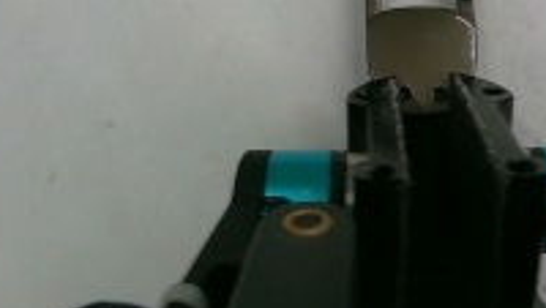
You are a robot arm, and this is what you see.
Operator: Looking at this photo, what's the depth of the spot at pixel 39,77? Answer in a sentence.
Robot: Relative to the camera, the spot at pixel 39,77 sits at a depth of 128 millimeters.
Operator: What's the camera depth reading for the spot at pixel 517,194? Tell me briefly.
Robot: The spot at pixel 517,194 sits 72 millimeters from the camera.
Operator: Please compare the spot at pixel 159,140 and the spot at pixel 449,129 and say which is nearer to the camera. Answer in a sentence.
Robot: When the spot at pixel 159,140 and the spot at pixel 449,129 are compared by distance to the camera, the closer is the spot at pixel 449,129.
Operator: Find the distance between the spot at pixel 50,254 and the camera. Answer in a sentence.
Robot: The spot at pixel 50,254 lies at roughly 120 millimeters from the camera.
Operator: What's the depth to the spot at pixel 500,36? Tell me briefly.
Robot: The spot at pixel 500,36 sits 112 millimeters from the camera.
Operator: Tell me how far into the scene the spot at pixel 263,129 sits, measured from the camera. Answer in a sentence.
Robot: Seen from the camera, the spot at pixel 263,129 lies at a depth of 117 millimeters.
